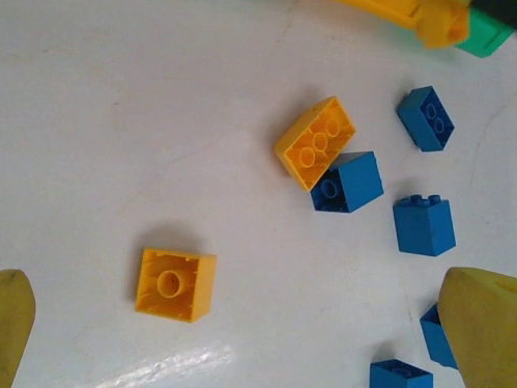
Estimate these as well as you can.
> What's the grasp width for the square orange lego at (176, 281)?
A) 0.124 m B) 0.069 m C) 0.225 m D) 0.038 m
D)
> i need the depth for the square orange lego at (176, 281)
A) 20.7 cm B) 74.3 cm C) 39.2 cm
A)
